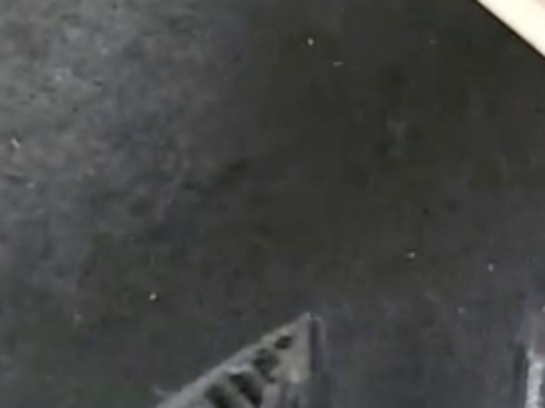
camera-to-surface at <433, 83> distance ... 0.17 metres
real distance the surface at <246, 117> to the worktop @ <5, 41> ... 0.04 metres
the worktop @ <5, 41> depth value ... 0.16 metres
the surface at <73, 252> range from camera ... 0.16 metres
